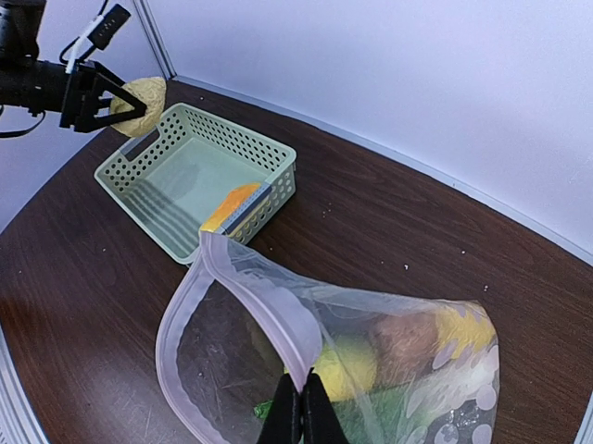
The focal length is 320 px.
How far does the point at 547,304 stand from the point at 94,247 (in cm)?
71.0

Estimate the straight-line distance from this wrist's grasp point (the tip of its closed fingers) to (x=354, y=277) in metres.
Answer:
0.304

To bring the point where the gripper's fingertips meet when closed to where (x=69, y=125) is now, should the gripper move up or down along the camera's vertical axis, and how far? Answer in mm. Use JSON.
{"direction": "up", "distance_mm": 158}

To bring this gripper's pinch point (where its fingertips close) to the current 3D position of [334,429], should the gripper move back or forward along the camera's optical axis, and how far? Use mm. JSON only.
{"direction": "back", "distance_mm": 31}

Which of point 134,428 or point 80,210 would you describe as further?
point 80,210

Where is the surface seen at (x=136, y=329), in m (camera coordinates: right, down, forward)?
(-0.228, 0.152, 0.377)

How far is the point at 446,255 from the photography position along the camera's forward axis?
388 mm

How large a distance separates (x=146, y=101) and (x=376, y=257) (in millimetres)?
350

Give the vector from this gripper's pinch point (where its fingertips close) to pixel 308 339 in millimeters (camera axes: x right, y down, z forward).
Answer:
(1, -16, 4)

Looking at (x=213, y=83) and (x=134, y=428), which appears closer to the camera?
(x=134, y=428)

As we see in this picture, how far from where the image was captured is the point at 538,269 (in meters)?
0.352

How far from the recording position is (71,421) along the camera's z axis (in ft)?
0.980

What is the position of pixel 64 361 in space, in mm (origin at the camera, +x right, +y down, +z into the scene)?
(-362, 216, 352)

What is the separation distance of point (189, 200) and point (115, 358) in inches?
10.78

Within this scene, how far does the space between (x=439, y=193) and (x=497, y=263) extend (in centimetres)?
13.7

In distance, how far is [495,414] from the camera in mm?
262

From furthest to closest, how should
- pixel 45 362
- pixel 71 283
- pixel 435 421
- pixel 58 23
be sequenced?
pixel 58 23
pixel 71 283
pixel 45 362
pixel 435 421

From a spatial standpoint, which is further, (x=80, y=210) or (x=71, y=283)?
(x=80, y=210)

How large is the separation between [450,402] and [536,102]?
14.39 inches

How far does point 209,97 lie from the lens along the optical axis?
0.675 m

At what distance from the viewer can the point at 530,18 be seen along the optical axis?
231 mm

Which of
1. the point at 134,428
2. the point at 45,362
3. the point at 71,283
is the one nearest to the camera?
the point at 134,428

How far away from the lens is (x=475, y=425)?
0.838ft

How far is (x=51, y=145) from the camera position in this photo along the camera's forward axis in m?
0.615

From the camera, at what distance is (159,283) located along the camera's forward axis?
41.5 centimetres

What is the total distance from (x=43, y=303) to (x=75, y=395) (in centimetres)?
19.1

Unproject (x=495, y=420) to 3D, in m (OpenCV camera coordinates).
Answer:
(0.221, 0.228, 0.260)
